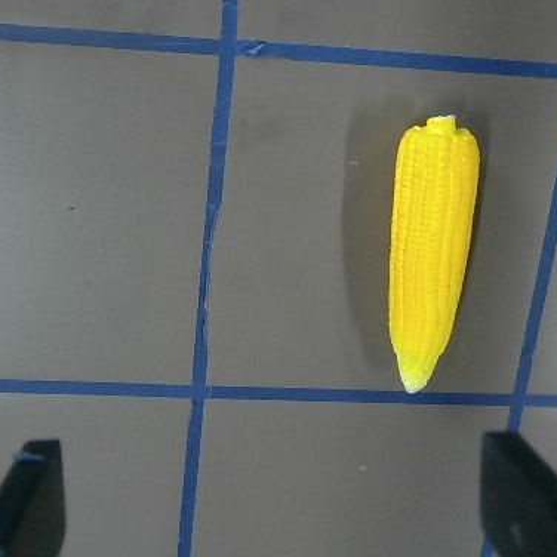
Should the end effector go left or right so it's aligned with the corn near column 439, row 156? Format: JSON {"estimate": "right"}
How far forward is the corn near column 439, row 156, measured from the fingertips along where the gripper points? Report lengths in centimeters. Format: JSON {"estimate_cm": 26.6}
